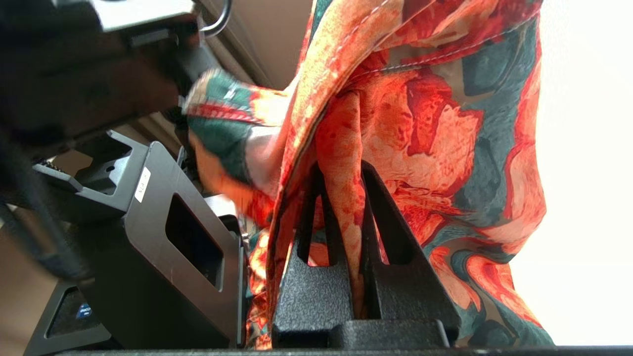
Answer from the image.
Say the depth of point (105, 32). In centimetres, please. 13.3 centimetres
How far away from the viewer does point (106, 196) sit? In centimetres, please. 27.2 centimetres
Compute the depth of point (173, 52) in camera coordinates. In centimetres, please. 15.7 centimetres
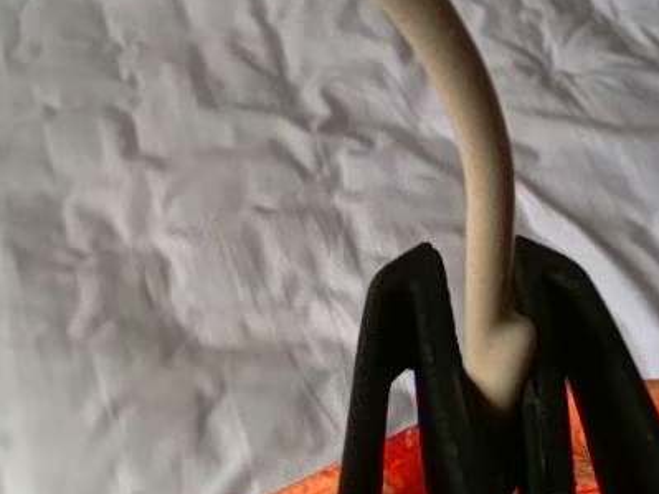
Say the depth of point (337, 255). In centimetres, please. 71.5 centimetres
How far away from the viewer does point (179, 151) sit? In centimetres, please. 78.3 centimetres
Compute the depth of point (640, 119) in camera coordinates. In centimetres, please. 76.7 centimetres
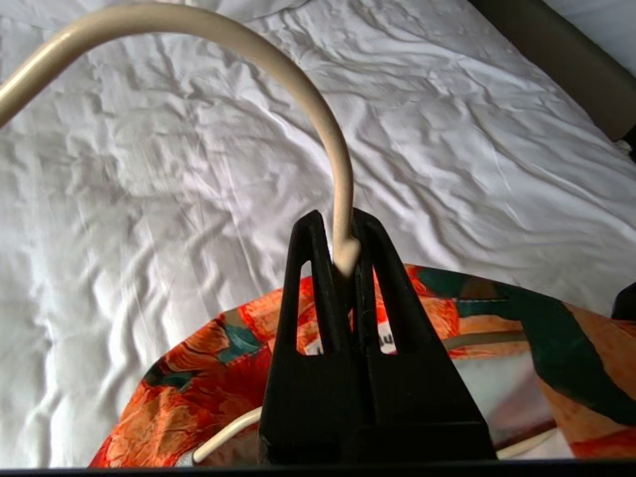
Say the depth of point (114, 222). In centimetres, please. 53.1 centimetres
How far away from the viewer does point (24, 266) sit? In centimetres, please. 48.9 centimetres
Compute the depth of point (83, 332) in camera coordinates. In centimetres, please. 45.3 centimetres
